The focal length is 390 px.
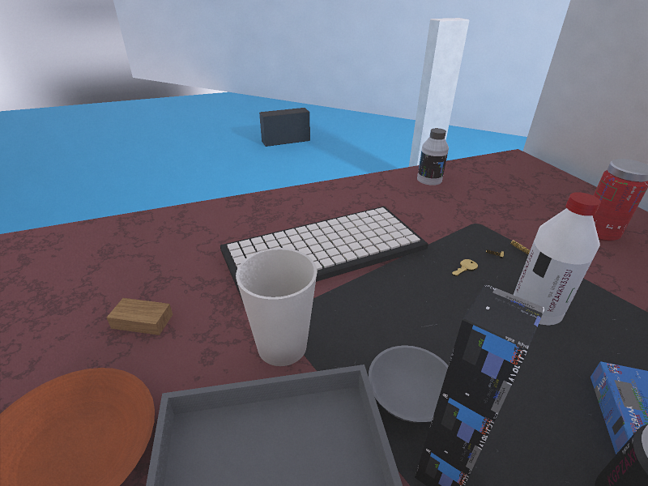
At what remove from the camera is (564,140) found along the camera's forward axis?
0.904 meters

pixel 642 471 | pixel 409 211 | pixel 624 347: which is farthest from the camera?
pixel 409 211

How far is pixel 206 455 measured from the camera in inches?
14.19

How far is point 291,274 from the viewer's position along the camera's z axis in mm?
447

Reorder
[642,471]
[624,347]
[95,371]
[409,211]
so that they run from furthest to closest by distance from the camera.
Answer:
[409,211] > [624,347] > [95,371] > [642,471]

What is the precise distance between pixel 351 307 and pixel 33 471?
0.361 meters

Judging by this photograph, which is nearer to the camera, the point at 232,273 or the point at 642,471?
the point at 642,471

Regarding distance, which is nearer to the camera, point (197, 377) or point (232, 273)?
point (197, 377)

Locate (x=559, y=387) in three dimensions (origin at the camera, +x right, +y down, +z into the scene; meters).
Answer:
(0.255, 0.156, 0.427)

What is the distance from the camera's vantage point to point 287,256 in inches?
17.22

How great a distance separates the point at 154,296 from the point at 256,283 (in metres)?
0.185

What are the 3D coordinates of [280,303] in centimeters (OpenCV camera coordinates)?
(-4.1, 5.7, 37.4)

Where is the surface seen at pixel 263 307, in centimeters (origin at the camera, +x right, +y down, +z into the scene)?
(-5.8, 6.2, 37.9)

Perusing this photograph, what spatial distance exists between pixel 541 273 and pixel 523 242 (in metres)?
0.199

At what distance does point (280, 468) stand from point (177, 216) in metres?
0.488

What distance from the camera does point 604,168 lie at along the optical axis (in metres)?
0.831

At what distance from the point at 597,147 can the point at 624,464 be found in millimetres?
739

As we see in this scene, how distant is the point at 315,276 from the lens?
39.7 centimetres

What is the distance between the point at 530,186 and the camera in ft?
2.689

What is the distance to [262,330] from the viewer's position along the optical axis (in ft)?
1.331

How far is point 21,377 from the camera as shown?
42.9cm

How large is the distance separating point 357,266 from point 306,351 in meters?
0.166

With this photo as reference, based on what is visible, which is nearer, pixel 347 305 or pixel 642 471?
pixel 642 471
